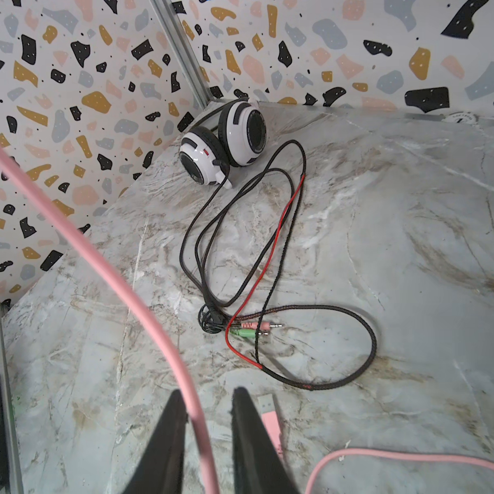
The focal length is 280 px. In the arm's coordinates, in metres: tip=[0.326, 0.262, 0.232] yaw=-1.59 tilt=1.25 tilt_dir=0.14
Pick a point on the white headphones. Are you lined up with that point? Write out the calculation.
White headphones: pixel (221, 143)
Spot straight below the gripper: (313, 470)
Gap right in the image: about -0.030 m
Gap up in the image: about 0.406 m
Image right, in the arm's axes = (cos(yaw), sin(yaw)) = (cos(-1.59), sin(-1.59)) = (-0.019, -1.000)
Image up, in the arm's axes = (-sin(yaw), cos(yaw)) = (1.000, -0.019)
Move = gap right * image right + gap up * image up = -0.030 * (-0.019, -1.000) + 0.406 * (1.000, -0.019) = (0.407, 0.022) m
New position = tip + move = (0.326, 0.262) + (0.407, 0.022) = (0.733, 0.284) m
Length of the move = sqrt(0.407^2 + 0.022^2) = 0.408 m
Lined up (within 0.02 m)? 0.408 >= 0.02, so no
